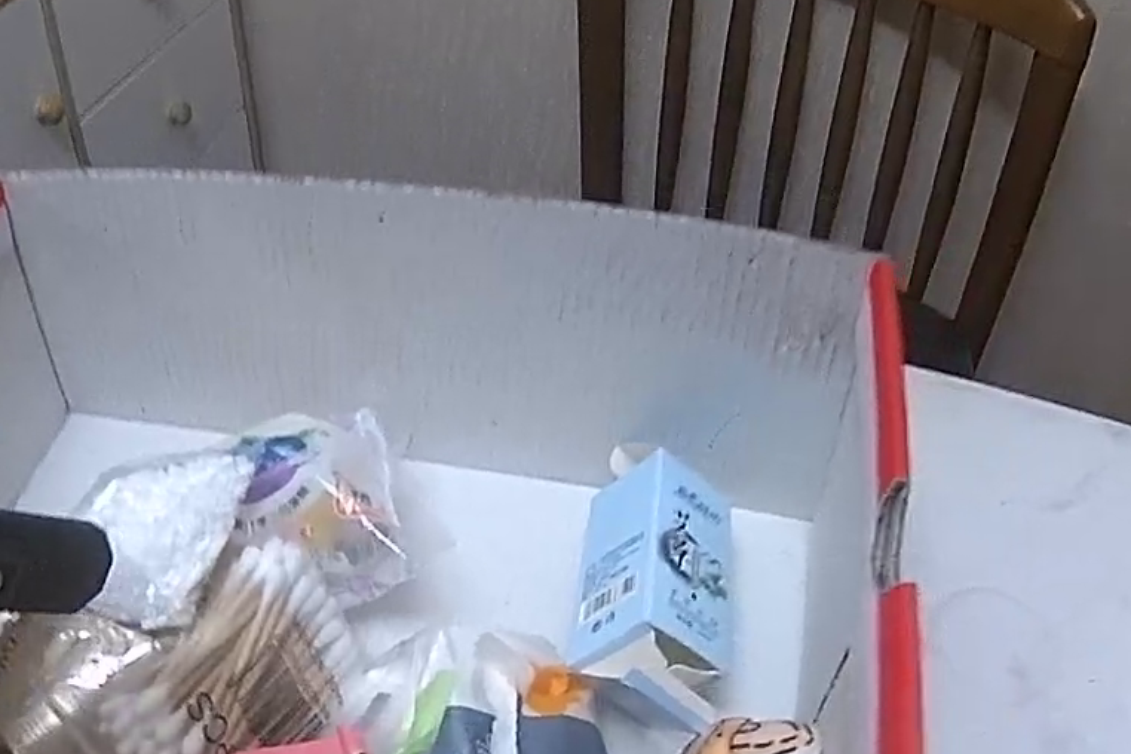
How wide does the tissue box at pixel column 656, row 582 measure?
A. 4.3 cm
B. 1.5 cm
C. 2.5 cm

A

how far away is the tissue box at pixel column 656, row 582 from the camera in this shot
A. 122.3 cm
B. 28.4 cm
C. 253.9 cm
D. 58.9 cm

B

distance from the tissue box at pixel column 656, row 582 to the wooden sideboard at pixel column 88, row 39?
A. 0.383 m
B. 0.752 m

B

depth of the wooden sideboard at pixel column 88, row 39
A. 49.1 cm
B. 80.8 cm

B

